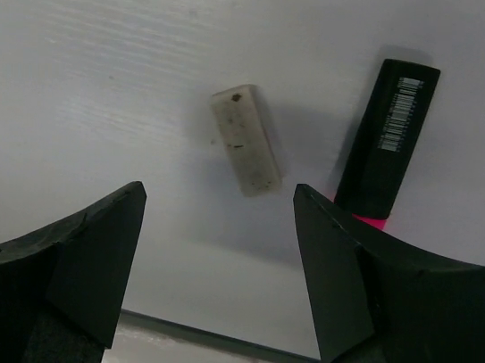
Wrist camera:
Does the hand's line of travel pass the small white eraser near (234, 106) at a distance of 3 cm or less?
yes
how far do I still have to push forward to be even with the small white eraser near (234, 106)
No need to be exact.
0.04 m
